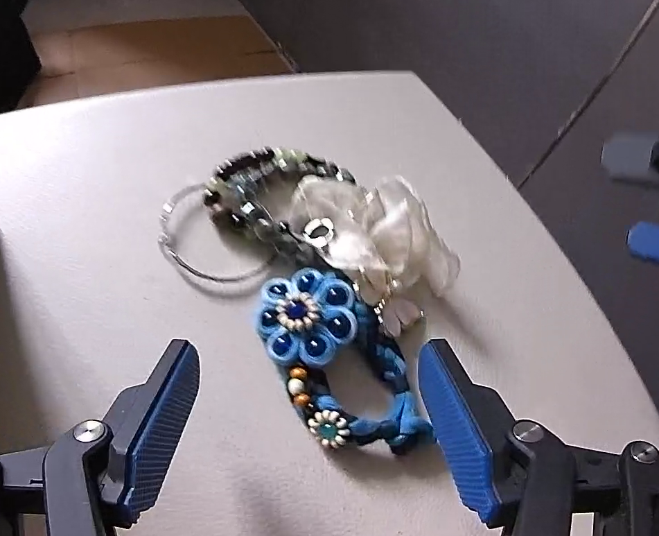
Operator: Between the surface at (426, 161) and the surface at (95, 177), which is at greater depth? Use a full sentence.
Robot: Comparing the surface at (426, 161) with the surface at (95, 177), the object at greater depth is the surface at (426, 161).
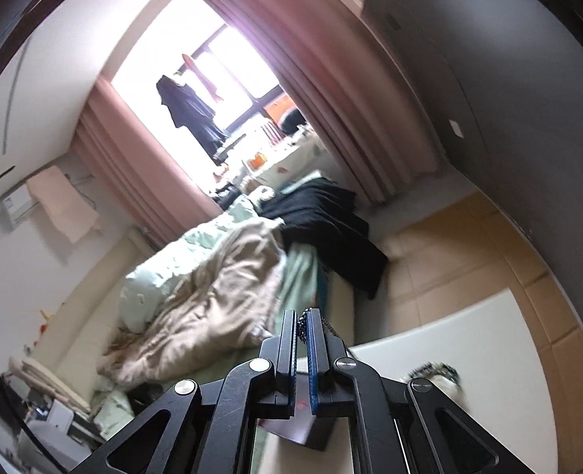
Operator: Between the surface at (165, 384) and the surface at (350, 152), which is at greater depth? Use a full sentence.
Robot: Comparing the surface at (165, 384) with the surface at (350, 152), the object at greater depth is the surface at (350, 152).
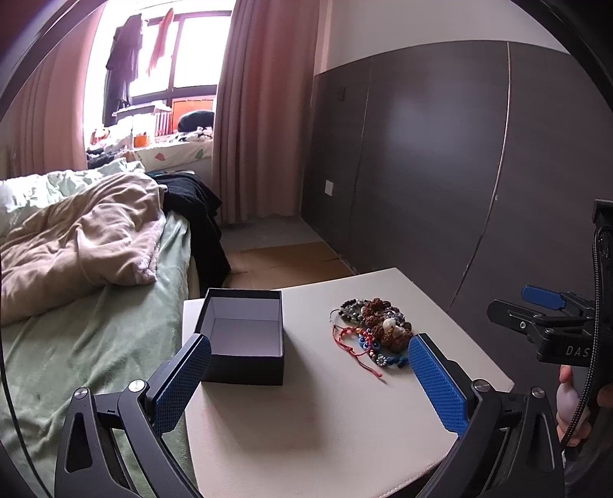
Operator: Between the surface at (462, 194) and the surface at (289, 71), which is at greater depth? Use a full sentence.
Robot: Comparing the surface at (462, 194) with the surface at (289, 71), the object at greater depth is the surface at (289, 71).
